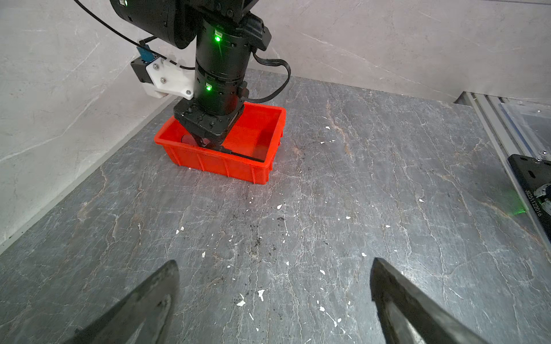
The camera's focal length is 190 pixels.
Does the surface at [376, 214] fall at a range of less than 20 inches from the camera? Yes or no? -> yes
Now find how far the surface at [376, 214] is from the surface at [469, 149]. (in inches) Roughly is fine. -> Looks like 10 inches.
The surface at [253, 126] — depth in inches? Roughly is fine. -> The surface at [253, 126] sits about 16 inches away.
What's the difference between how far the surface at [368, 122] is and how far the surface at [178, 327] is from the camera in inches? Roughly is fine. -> About 9 inches.
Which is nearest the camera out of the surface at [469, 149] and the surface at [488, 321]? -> Should be the surface at [488, 321].
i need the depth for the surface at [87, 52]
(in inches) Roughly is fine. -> Close to 13 inches.
